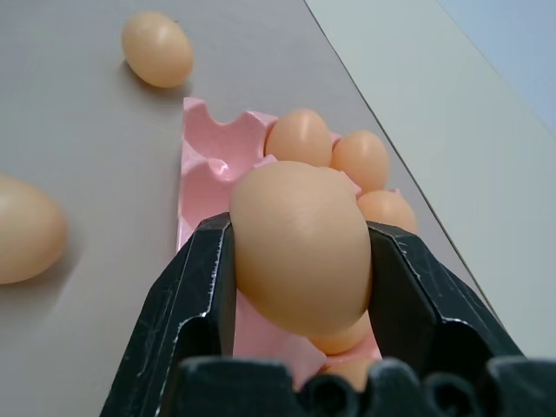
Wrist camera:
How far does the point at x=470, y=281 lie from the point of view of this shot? 26.6 centimeters.
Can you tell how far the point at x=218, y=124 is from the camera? 19.8 centimeters.
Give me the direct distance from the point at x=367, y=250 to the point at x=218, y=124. 13.9 centimeters.
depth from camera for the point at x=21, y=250 11.7 centimeters.
